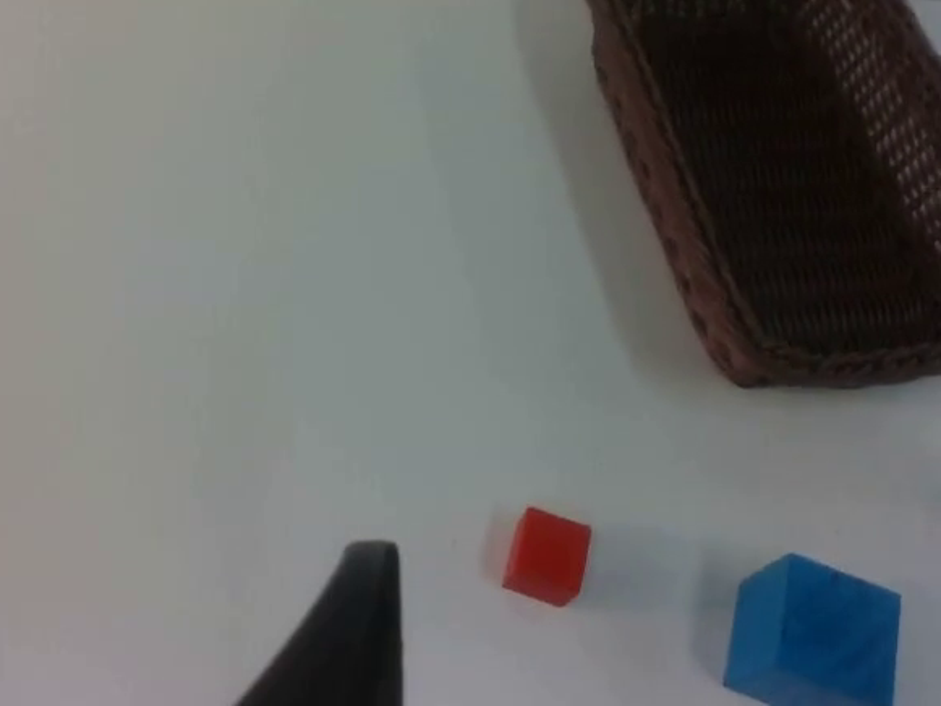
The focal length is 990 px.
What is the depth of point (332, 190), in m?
0.52
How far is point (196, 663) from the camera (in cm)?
39.9
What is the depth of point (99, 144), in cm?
51.3
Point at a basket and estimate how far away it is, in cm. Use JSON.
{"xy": [779, 154], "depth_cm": 57.6}
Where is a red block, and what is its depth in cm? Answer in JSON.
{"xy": [546, 554], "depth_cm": 41.5}
